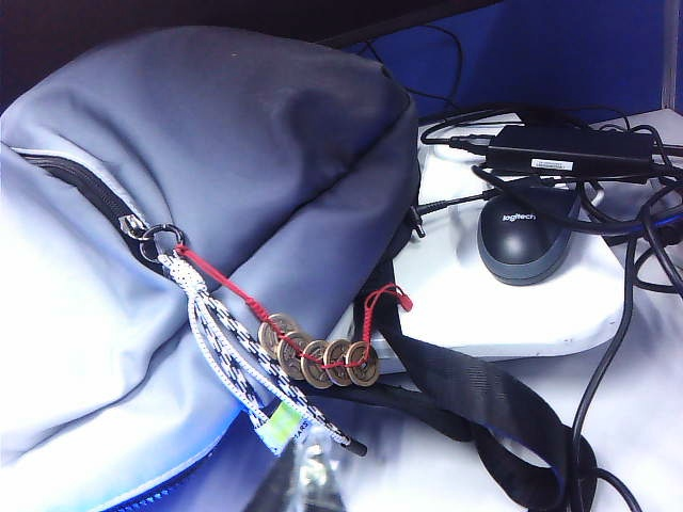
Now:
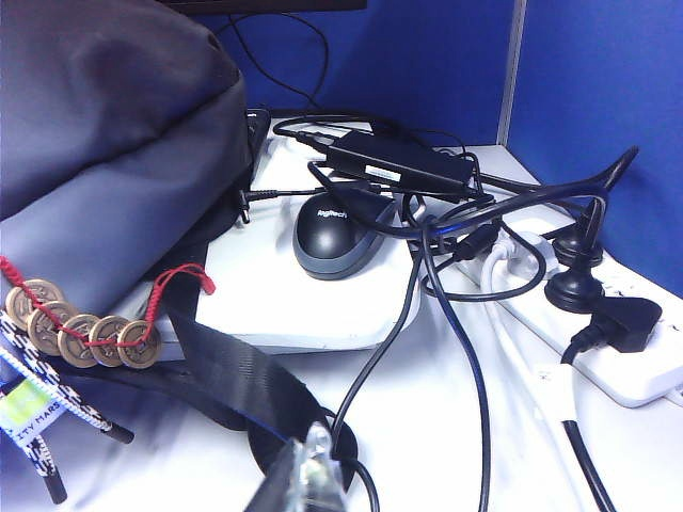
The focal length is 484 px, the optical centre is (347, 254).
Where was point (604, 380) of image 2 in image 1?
out of view
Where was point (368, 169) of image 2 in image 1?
[535, 162]
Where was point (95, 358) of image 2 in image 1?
[331, 380]
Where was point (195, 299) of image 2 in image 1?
[396, 316]
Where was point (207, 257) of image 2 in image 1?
[395, 275]
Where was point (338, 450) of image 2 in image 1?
[580, 460]
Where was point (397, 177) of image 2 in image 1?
[569, 166]
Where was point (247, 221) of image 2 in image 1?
[422, 235]
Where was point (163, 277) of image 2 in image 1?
[370, 300]
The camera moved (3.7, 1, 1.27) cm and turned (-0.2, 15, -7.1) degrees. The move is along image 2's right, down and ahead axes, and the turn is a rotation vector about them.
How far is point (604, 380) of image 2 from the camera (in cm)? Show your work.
Same point in image 1: out of view, so can't triangulate
Estimated depth ≈ 29.2 cm
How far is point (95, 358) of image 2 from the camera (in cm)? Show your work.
Same point in image 1: (331, 380)
Lens distortion: small
With the camera's turn undone = (331, 380) rotated by (0.2, -15, 7.1) degrees = (184, 373)
Disparity in x = 184 - 95 = 89 px
Pixels from centre = 184 - 347 = -163 px
Depth = (focal length × move right - pixels from centre × move ahead) / disparity = (484 × 3.7 - (-163) × 1.27) / 89 = (1790.8 - (-207.01)) / 89 = 1997.81 / 89 = 22.4 cm
